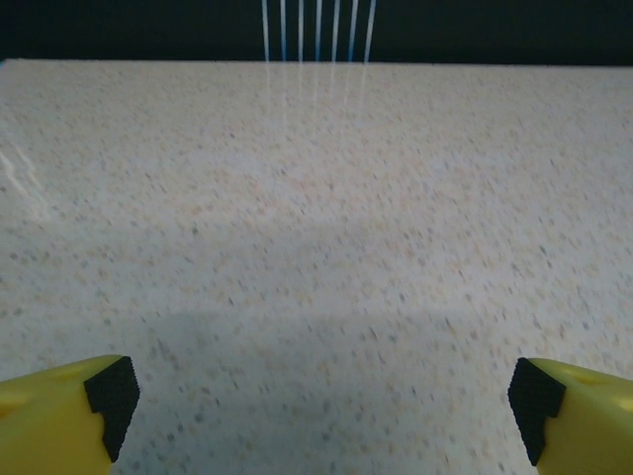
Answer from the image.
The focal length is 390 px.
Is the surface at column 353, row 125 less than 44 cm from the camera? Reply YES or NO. YES.
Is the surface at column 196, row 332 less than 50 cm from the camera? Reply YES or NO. YES.
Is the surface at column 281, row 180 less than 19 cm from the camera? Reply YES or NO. NO.
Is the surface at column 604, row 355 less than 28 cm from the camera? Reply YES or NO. YES.
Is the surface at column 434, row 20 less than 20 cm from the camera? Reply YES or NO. NO.
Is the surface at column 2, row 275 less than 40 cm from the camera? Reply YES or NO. YES.
